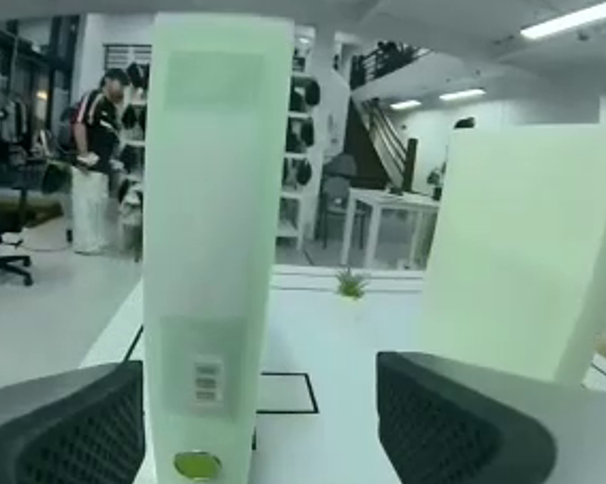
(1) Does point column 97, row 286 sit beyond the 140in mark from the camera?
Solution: no
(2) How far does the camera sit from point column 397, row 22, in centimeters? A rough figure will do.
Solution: Point column 397, row 22 sits about 339cm away.
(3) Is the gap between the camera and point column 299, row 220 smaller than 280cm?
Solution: no
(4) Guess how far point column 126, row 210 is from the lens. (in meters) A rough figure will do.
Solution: 2.36m.
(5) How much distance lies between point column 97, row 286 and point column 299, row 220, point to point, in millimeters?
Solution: About 2204mm.
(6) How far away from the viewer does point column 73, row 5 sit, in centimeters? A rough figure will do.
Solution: Maybe 260cm.
